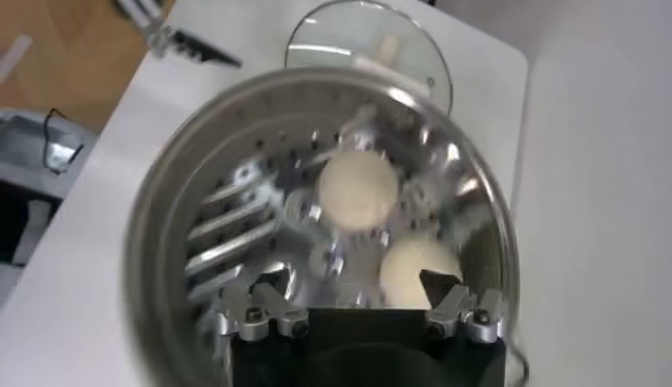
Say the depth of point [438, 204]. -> 35.6cm
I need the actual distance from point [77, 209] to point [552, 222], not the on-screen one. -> 62.1cm
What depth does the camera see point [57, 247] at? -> 39.2cm
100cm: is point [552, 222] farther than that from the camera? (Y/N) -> N
